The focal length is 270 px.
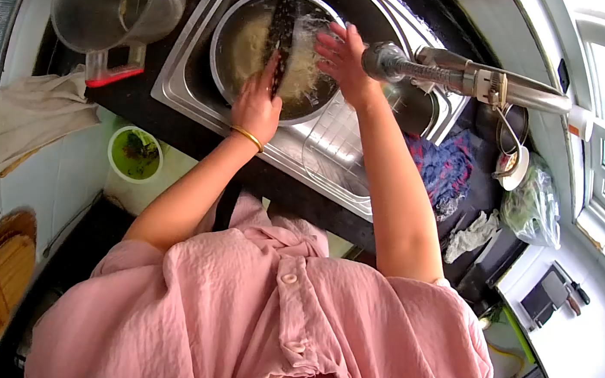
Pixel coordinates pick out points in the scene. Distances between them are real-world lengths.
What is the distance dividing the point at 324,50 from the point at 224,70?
224 millimetres

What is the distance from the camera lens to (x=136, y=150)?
1008mm

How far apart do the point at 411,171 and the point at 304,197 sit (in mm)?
300

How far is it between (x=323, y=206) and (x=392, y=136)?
0.961ft

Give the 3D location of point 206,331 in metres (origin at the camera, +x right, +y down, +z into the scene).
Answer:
(-0.069, 0.111, 0.172)

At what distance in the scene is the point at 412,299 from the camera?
9.05 inches

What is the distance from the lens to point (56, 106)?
30.7 centimetres

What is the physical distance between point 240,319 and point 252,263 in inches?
2.81

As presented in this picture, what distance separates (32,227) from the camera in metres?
0.44

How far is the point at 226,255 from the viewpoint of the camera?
0.25 meters

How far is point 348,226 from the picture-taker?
2.084 ft

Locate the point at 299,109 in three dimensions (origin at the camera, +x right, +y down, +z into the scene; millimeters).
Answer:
(-4, -177, 580)

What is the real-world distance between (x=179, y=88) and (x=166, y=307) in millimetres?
395

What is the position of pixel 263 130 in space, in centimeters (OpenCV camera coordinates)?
(-5.8, -8.9, 39.2)

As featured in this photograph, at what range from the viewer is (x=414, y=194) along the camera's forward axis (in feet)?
1.08

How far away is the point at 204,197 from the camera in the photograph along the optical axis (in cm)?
35.6

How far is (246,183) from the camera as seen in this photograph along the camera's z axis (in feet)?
1.92
